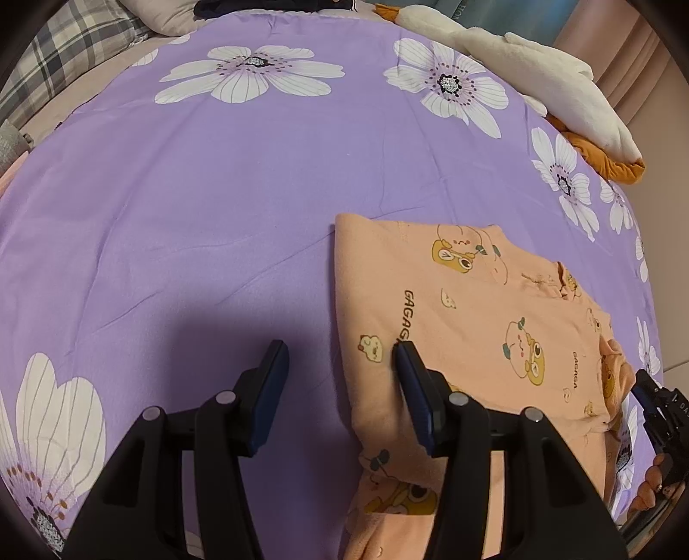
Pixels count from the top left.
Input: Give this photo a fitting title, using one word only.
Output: Laundry
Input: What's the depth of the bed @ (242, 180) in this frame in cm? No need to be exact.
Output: 15 cm
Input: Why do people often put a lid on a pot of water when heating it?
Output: A lid traps heat and steam, so the water boils sooner.
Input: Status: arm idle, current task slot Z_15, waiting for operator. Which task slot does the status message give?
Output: Task slot Z_15
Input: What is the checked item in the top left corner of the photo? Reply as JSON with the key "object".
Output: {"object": "plaid pillow"}
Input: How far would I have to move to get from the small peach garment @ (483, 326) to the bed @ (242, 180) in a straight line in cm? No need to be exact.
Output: 17 cm
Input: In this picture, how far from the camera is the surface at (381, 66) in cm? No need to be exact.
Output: 32 cm
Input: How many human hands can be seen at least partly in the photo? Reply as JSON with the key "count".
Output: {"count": 1}
